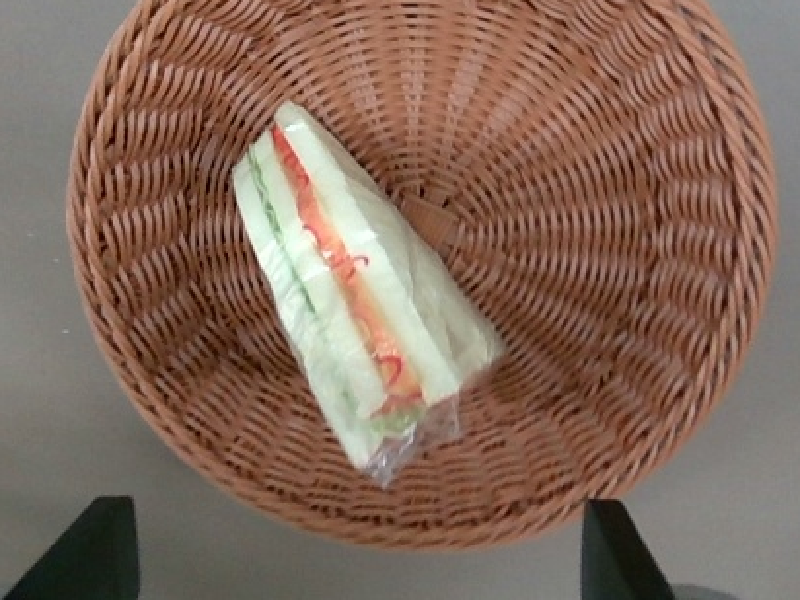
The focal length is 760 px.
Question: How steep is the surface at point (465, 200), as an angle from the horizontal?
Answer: 7 degrees

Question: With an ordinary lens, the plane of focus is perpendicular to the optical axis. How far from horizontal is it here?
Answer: 20 degrees

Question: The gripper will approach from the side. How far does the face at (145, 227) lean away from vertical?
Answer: 30 degrees

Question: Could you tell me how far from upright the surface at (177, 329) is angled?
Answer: 31 degrees

